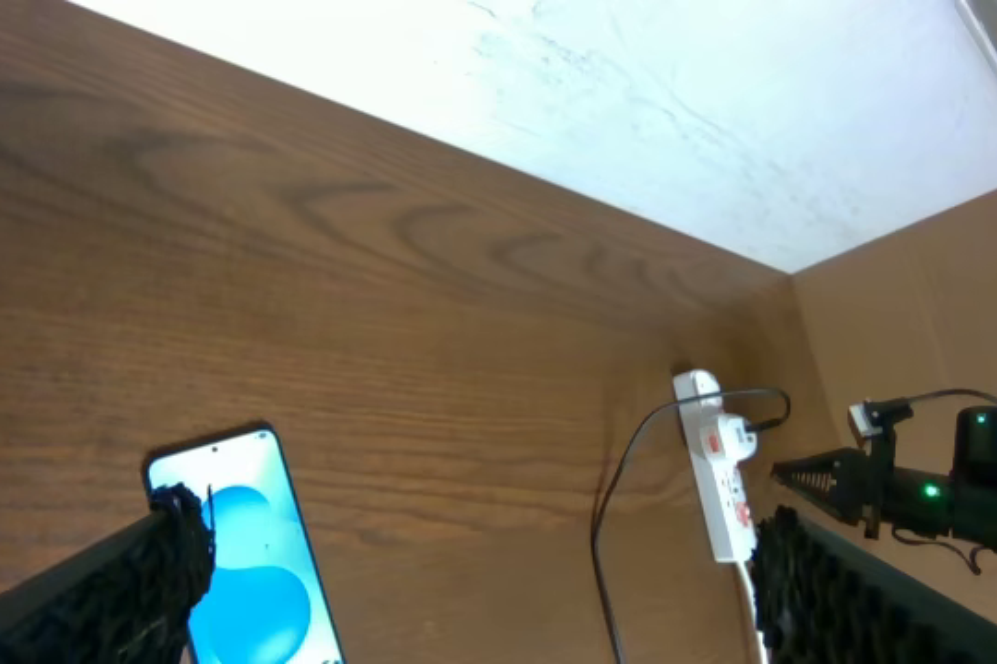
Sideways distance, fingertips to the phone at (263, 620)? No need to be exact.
5 inches to the left, approximately.
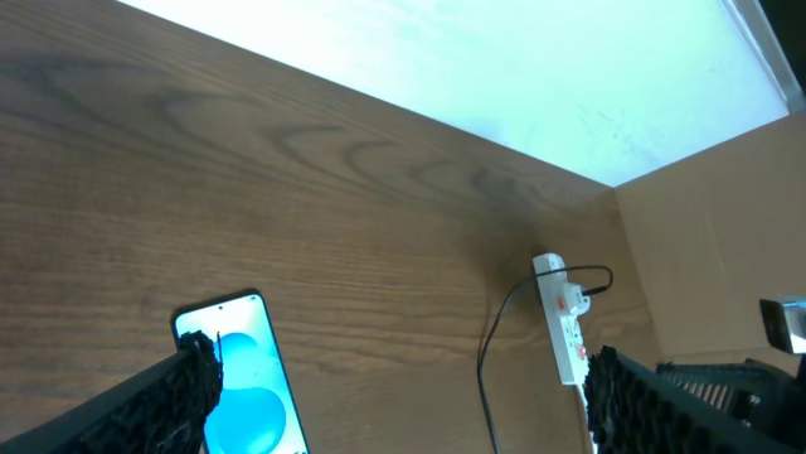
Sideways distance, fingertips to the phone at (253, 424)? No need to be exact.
5 inches to the left, approximately.
